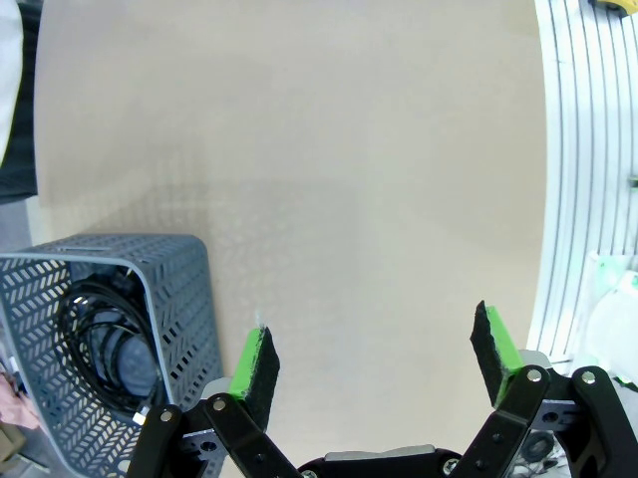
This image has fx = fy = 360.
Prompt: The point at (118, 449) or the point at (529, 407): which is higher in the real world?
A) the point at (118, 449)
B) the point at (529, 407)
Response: B)

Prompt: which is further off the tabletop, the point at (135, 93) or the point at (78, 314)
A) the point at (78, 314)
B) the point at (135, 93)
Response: A)

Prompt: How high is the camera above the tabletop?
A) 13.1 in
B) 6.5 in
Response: A)

